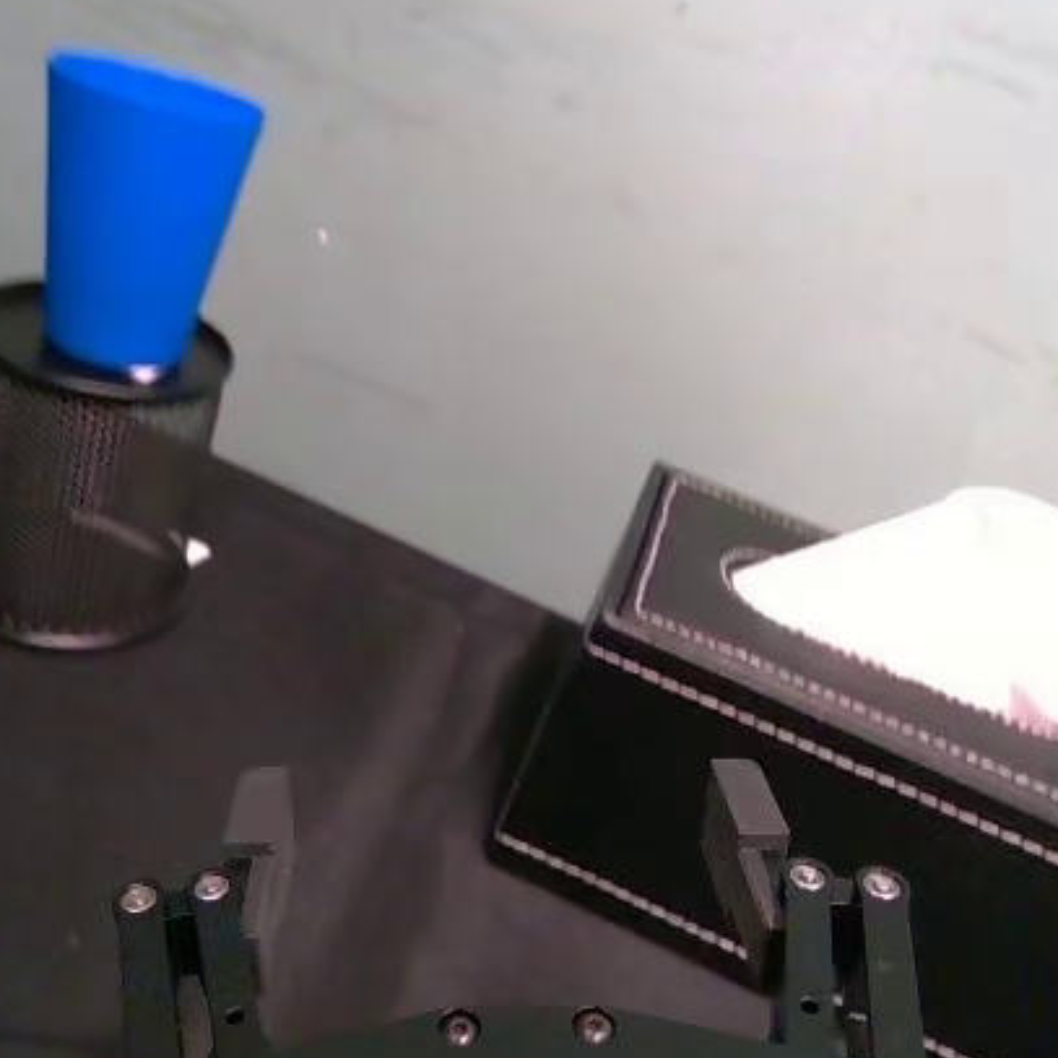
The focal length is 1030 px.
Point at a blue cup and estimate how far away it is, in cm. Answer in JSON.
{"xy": [152, 146], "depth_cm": 27.6}
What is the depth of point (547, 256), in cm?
66.7
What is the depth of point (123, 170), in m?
0.28
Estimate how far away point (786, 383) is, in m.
0.64
